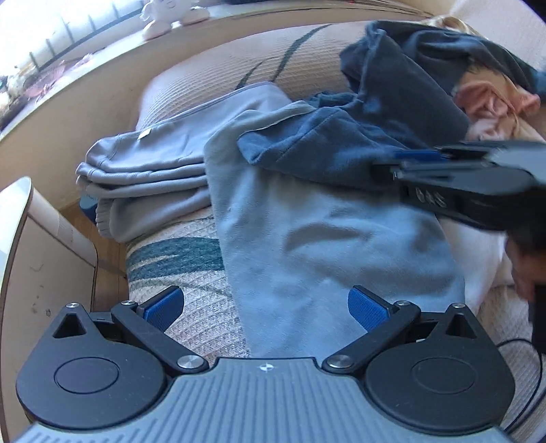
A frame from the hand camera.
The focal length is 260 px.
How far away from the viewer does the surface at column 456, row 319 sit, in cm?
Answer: 7cm or so.
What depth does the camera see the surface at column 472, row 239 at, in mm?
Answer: Somewhere near 192mm.
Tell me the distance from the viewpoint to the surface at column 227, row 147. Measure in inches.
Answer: Looks like 10in.
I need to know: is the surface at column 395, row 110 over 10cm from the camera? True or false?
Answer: true
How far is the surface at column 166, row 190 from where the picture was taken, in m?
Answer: I'd say 0.28m.
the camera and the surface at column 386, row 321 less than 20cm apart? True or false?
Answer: true
